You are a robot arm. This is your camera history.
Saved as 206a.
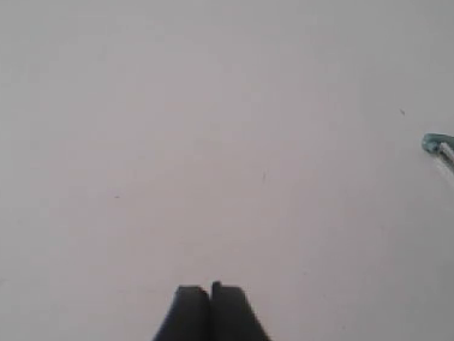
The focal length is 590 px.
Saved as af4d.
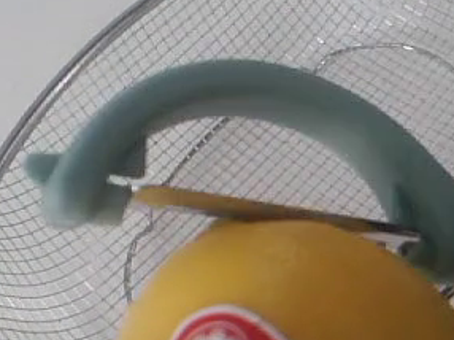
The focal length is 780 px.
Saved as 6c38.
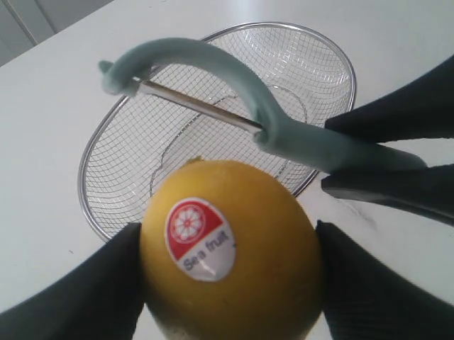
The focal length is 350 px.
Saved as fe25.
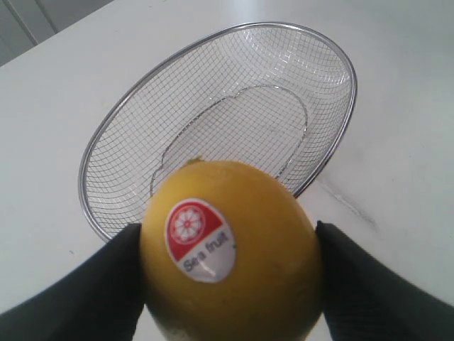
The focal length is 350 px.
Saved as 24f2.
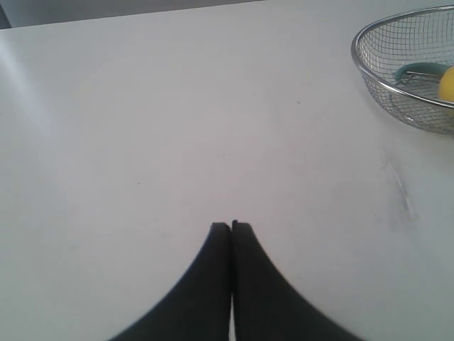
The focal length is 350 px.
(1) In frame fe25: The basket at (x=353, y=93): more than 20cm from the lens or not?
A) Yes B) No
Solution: A
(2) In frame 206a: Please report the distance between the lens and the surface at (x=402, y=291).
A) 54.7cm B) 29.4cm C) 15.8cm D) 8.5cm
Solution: B
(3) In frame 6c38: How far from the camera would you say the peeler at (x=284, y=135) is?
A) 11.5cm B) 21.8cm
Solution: A
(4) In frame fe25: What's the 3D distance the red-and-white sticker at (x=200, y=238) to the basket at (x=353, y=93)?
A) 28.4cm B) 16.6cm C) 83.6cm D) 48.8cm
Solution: A
